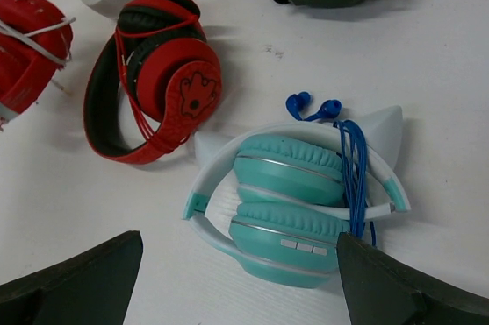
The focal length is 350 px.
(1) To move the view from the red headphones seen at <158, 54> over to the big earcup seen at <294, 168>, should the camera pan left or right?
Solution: Right.
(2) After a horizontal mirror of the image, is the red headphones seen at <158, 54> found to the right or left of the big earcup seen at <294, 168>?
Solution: Right.
